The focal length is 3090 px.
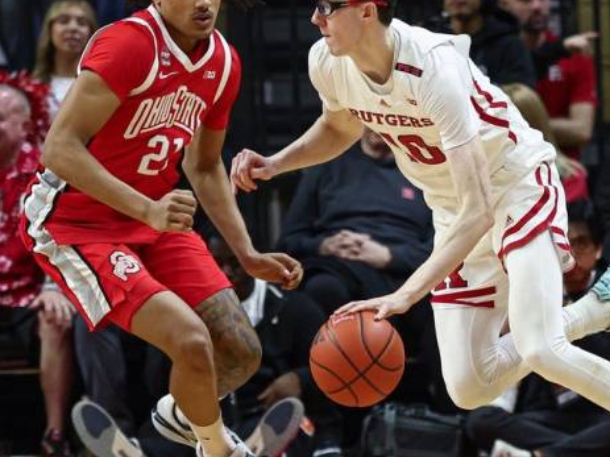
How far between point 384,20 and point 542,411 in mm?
4199

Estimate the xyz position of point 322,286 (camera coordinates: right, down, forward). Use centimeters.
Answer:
(8, 27, 1458)

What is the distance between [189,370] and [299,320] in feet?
12.9

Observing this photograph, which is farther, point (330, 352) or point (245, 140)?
point (245, 140)

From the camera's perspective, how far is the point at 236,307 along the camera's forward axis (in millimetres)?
11257

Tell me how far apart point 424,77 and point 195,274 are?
1310mm

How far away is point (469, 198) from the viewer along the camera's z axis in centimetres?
1003

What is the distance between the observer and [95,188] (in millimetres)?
10336

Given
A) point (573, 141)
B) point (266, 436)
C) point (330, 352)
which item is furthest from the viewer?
point (573, 141)

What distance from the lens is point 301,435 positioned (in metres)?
14.1

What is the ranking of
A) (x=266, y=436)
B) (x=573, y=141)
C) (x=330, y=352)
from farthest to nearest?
(x=573, y=141) > (x=266, y=436) > (x=330, y=352)

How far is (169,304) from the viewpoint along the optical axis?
34.6ft

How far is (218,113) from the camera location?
11.5 m

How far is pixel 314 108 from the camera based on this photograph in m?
17.1

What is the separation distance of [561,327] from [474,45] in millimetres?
5519

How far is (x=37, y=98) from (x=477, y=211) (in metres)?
5.60

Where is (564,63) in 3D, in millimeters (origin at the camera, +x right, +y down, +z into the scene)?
(1393, -884, 16586)

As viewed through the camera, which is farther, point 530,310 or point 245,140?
point 245,140

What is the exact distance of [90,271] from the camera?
1074 centimetres

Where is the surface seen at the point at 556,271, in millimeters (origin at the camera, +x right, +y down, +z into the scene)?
(870, 150, 10681)

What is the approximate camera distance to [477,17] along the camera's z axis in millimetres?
15996

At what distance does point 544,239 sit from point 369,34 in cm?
97
